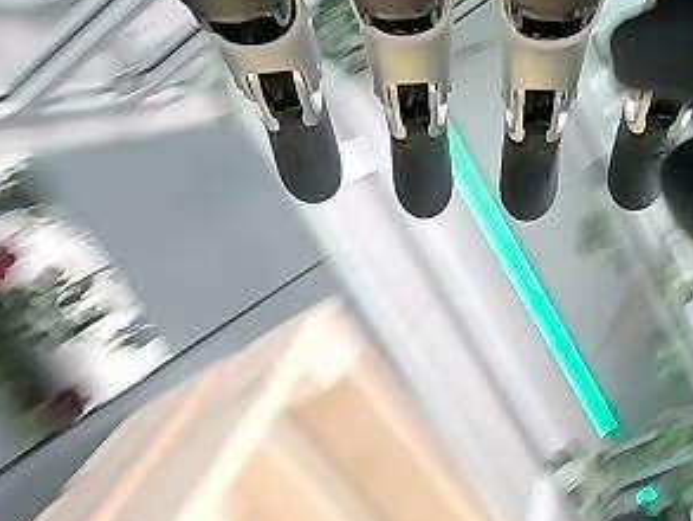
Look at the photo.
> Hey, which is nearer the camera, point (98,335) or point (301,282)?
point (98,335)
> How far does the camera sit from point (83,446)?
around 39.5 cm
> How far is point (91,261) from where the picture was taken?
around 46.6 cm
> Along the viewing direction, how far away is point (13,510)?
around 35.5 cm
> please estimate depth for point (464,505)
around 39.5 cm
